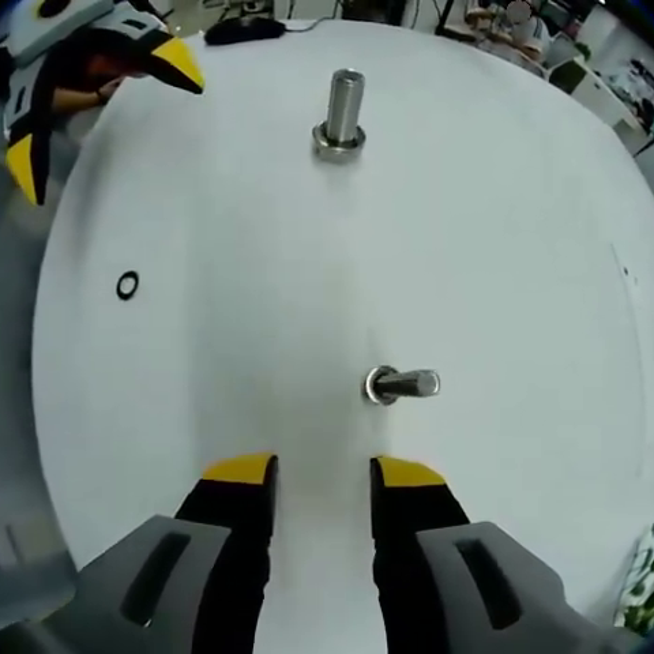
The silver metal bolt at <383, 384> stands 6cm high.
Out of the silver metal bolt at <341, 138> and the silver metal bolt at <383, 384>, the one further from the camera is the silver metal bolt at <341, 138>.
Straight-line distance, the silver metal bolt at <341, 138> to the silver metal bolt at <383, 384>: 15cm.
